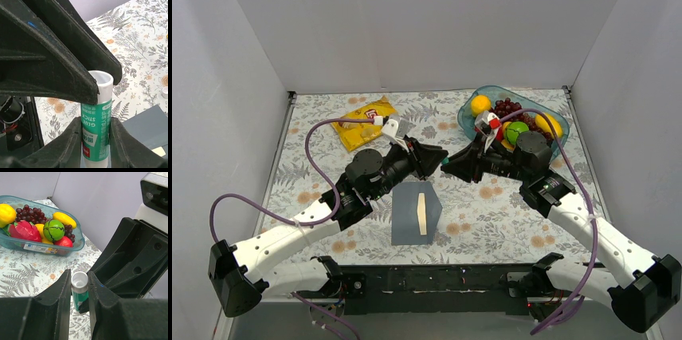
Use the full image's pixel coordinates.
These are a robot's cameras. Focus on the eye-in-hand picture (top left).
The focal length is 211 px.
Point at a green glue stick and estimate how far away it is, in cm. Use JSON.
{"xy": [96, 135], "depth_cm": 13.1}
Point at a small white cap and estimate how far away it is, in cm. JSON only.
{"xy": [166, 91], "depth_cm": 47.1}
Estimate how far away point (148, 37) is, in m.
0.60
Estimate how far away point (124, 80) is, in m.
0.54
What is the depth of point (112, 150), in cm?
11.9
